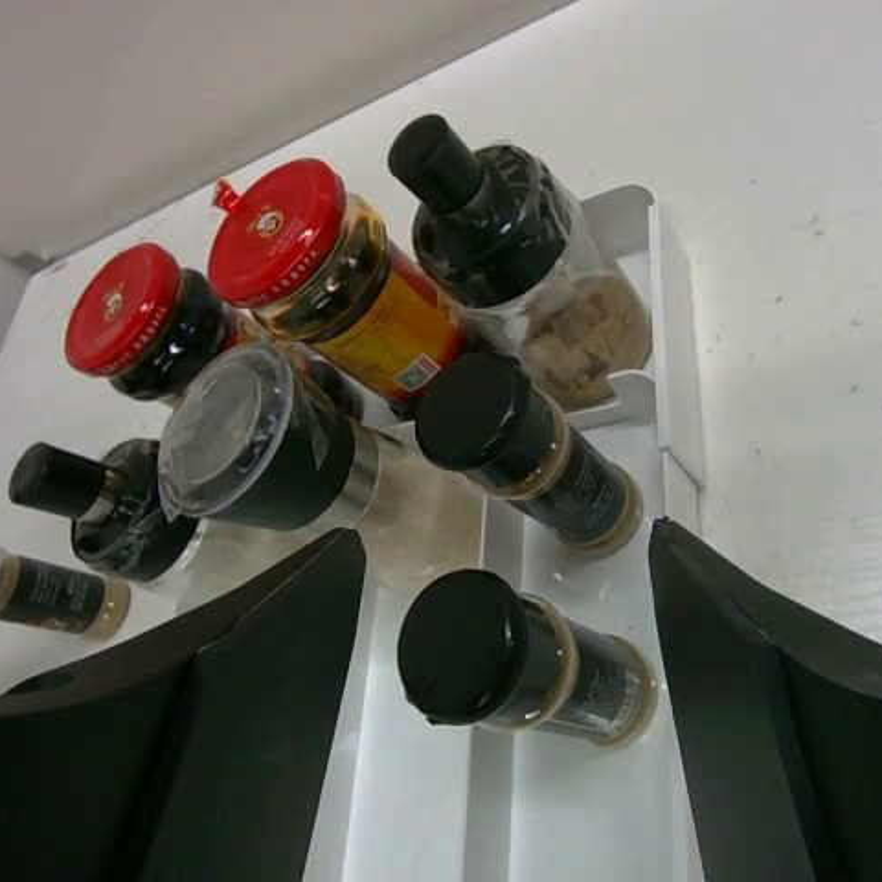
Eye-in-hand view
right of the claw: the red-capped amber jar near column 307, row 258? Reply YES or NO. NO
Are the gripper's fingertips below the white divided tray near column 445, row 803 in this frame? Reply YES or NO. NO
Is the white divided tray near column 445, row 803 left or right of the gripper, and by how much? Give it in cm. left: 2.9 centimetres
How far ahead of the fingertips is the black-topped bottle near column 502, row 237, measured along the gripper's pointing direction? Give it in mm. 134 millimetres
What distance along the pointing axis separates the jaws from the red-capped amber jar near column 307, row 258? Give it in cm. 14.0 centimetres
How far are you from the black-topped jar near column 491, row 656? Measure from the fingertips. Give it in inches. 2.0 inches
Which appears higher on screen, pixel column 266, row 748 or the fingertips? the fingertips
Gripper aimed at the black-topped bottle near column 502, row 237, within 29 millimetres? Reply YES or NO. YES
